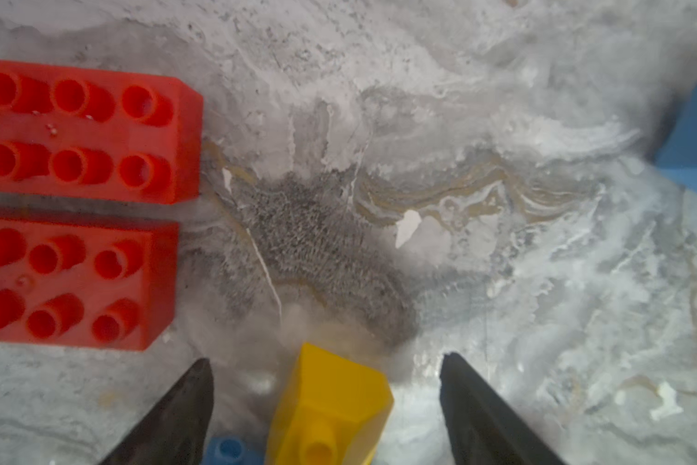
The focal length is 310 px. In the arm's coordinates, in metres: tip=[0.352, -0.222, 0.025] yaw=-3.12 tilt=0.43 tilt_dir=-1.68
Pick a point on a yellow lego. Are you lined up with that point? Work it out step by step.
Yellow lego: at (334, 408)
Where the gripper would land: (324, 377)
Gap right in the image ~ 0.002 m
Gap up in the image ~ -0.001 m
Image right, in the arm's axes = (cos(yaw), sin(yaw)) = (cos(-3.12), sin(-3.12)) = (-1.000, -0.022)
Image up, in the arm's axes = (-sin(yaw), cos(yaw)) = (0.022, -1.000)
Move = gap right * image right + gap up * image up = 0.002 * (-1.000, -0.022) + (-0.001) * (0.022, -1.000) = (-0.002, 0.001) m
New position = tip + move = (0.352, -0.222) + (-0.002, 0.001) = (0.350, -0.221) m
Length of the move = sqrt((-0.002)**2 + 0.001**2) = 0.002 m
Lined up (within 0.02 m)? 0.002 < 0.02, so yes
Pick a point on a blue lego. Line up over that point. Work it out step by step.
Blue lego: at (226, 446)
Where the gripper would land: (324, 377)
Gap right in the image ~ -0.031 m
Gap up in the image ~ -0.024 m
Image right, in the arm's axes = (cos(yaw), sin(yaw)) = (cos(-3.12), sin(-3.12)) = (-1.000, -0.022)
Image up, in the arm's axes = (-sin(yaw), cos(yaw)) = (0.022, -1.000)
Move = gap right * image right + gap up * image up = -0.031 * (-1.000, -0.022) + (-0.024) * (0.022, -1.000) = (0.030, 0.025) m
New position = tip + move = (0.352, -0.222) + (0.030, 0.025) = (0.382, -0.197) m
Length of the move = sqrt(0.030**2 + 0.025**2) = 0.039 m
Lined up before the move (within 0.02 m)? 0.039 >= 0.02, so no
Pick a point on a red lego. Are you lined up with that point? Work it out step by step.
Red lego: at (60, 278)
Where the gripper would land: (324, 377)
Gap right in the image ~ -0.071 m
Gap up in the image ~ 0.031 m
Image right, in the arm's axes = (cos(yaw), sin(yaw)) = (cos(-3.12), sin(-3.12)) = (-1.000, -0.022)
Image up, in the arm's axes = (-sin(yaw), cos(yaw)) = (0.022, -1.000)
Move = gap right * image right + gap up * image up = -0.071 * (-1.000, -0.022) + 0.031 * (0.022, -1.000) = (0.072, -0.029) m
New position = tip + move = (0.352, -0.222) + (0.072, -0.029) = (0.424, -0.251) m
Length of the move = sqrt(0.072**2 + (-0.029)**2) = 0.078 m
Lined up (within 0.02 m)? 0.078 >= 0.02, so no
